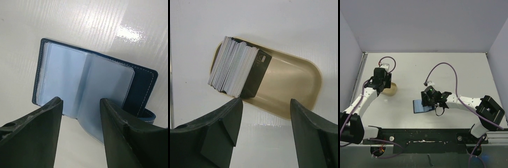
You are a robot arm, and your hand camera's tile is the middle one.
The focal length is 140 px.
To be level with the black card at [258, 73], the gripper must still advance 7.5 centimetres.
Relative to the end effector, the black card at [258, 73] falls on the left.
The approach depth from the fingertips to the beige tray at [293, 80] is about 8.1 centimetres.
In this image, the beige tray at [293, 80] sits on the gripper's right.
